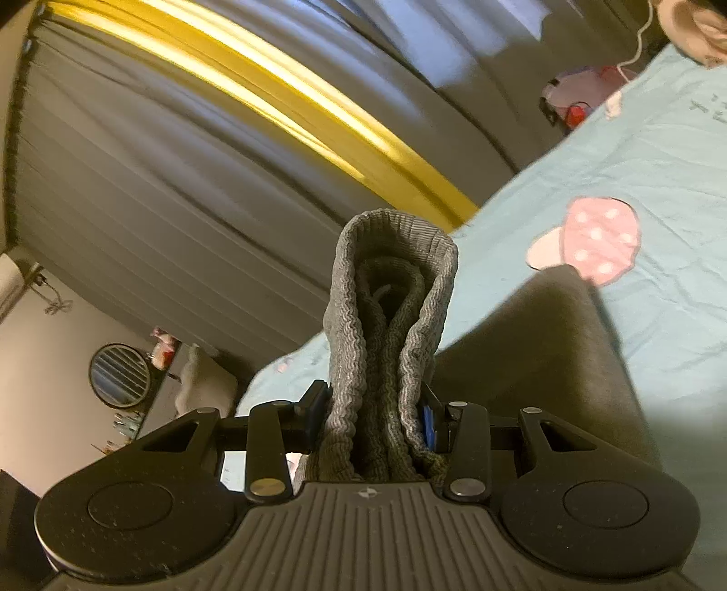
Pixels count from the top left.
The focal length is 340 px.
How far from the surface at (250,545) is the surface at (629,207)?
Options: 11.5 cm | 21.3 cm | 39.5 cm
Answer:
39.5 cm
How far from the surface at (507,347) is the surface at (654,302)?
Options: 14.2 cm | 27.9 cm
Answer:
14.2 cm
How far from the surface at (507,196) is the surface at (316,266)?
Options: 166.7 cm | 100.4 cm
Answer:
100.4 cm
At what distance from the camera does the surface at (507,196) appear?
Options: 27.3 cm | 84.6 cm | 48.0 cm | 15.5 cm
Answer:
48.0 cm
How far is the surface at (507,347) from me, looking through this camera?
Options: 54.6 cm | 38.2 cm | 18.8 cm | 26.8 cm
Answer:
26.8 cm
